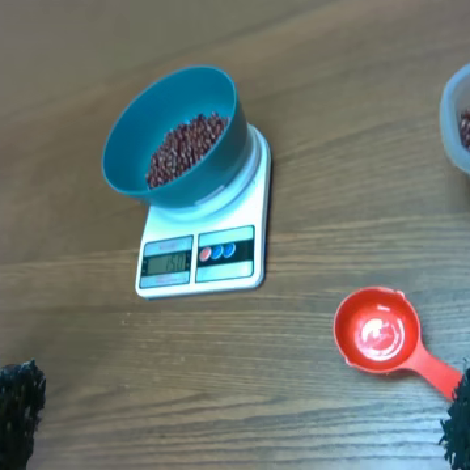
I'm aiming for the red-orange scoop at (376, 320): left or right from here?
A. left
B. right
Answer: B. right
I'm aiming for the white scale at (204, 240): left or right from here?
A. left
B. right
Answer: A. left
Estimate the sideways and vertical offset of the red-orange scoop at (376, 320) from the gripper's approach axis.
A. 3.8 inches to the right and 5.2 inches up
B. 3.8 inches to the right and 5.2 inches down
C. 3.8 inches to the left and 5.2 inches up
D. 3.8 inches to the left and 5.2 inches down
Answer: B. 3.8 inches to the right and 5.2 inches down
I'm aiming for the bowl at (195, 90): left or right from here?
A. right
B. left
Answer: B. left
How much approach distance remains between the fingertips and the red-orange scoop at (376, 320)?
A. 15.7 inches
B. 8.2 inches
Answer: B. 8.2 inches
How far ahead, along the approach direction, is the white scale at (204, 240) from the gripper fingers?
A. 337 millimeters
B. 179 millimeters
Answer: A. 337 millimeters
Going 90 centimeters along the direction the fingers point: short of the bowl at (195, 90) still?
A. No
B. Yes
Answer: A. No
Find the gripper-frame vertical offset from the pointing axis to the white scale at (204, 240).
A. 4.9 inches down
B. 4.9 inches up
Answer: A. 4.9 inches down
